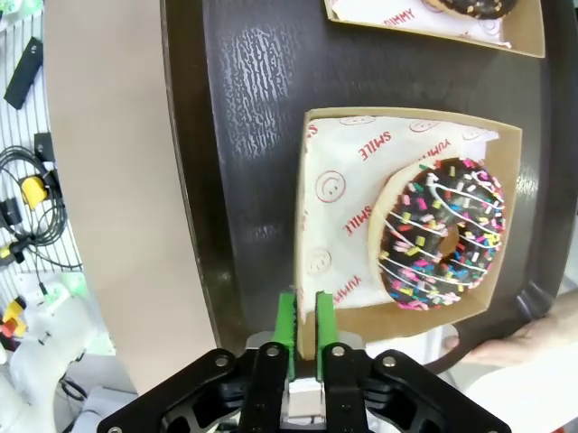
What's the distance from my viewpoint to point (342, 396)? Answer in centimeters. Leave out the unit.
7.9
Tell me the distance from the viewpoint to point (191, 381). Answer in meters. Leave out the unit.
0.088
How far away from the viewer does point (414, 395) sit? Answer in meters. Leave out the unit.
0.080
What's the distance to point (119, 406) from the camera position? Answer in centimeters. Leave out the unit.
163.8
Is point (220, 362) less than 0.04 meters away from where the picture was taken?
Nope
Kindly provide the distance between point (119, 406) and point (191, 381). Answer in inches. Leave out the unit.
85.2
